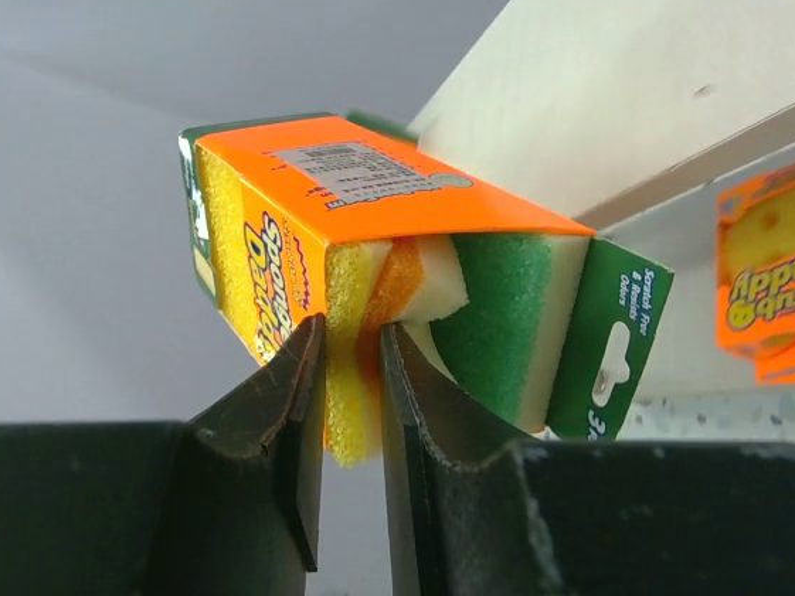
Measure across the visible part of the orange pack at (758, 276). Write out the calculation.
True size ≈ 15.9 cm
Opposite edges: (758, 176), (758, 380)
Apparent size = 380 - 176 = 204 px
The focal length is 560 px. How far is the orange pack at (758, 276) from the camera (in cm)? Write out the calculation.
Distance from the camera = focal length * true size / apparent size = 560 * 15.9 / 204 = 43.6 cm
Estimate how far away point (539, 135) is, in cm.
28.7
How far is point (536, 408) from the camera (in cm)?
16.1
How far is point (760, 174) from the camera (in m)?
0.466
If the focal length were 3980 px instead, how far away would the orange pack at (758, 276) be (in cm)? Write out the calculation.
Distance from the camera = focal length * true size / apparent size = 3980 * 15.9 / 204 = 310.2 cm
